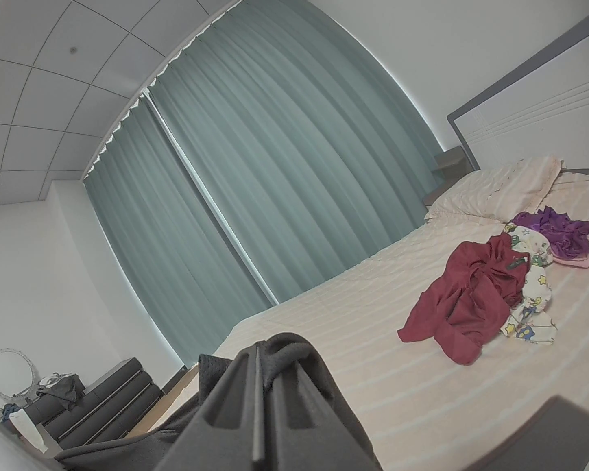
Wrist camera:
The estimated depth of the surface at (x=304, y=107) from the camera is 150 centimetres.
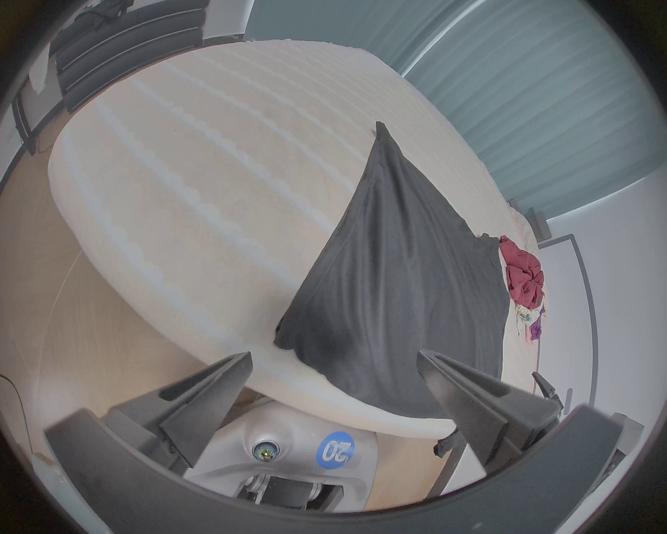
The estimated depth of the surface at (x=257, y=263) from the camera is 16 centimetres.
